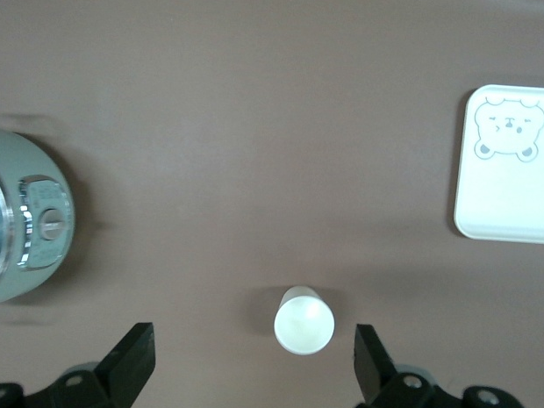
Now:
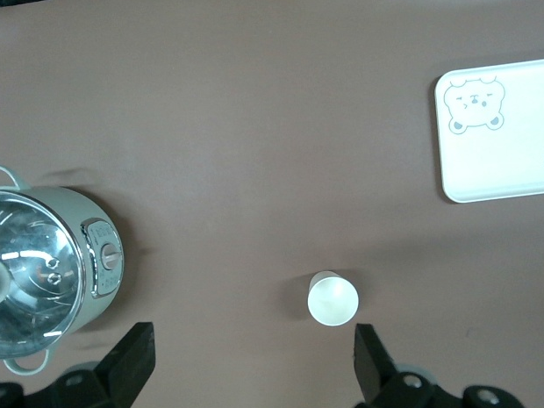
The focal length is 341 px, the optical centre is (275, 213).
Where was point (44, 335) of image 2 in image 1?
out of view
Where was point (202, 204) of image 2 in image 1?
[176, 184]
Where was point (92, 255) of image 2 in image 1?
[26, 219]
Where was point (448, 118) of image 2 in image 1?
[475, 139]
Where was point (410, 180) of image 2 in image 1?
[418, 201]
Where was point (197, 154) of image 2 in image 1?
[181, 125]
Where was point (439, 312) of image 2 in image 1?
[421, 356]
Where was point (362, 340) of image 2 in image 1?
on the gripper
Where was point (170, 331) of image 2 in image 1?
[114, 321]
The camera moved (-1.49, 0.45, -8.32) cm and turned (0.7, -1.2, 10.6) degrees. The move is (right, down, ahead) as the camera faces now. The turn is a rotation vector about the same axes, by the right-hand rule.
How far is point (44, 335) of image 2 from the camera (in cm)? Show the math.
In image 1: out of view, so can't triangulate
Depth ≈ 50.2 cm
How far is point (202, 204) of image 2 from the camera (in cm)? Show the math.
In image 1: (176, 184)
Lens distortion: small
Corrected for the turn = (176, 184) rotated by (-0.7, 1.2, -10.6) degrees = (180, 206)
Parallax in x = 180 − 202 = -22 px
Pixels from centre = 180 − 275 = -95 px
Depth = (focal length × move right − pixels from centre × move ahead) ÷ parallax = (341 × (-1.49) − (-95) × (-8.32)) ÷ (-22) = (-508.09 − 790.4) ÷ (-22) = -1298.49 ÷ (-22) = 59.0 cm
